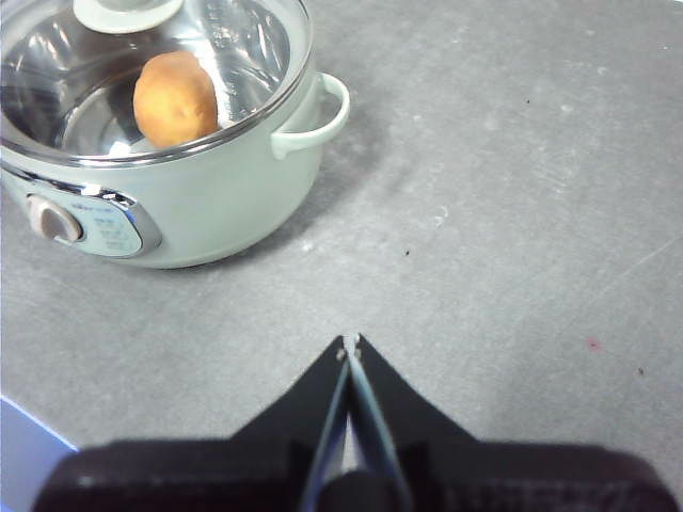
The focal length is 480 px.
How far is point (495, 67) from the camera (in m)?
0.55
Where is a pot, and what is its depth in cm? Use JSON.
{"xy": [122, 200], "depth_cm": 29.5}
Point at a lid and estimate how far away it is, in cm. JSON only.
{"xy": [69, 74], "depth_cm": 38.4}
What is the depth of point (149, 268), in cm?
39.9
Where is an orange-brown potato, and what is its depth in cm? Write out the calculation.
Position in the image: (174, 96)
Endpoints: (133, 106), (214, 89)
Size in pixels = √((214 − 133)² + (106 − 89)²) = 83 px
Real size ≈ 6.1 cm
Distance = focal length × real size ÷ size in pixels = 480 × 6.1 ÷ 83 = 35.3 cm
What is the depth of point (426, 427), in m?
0.08
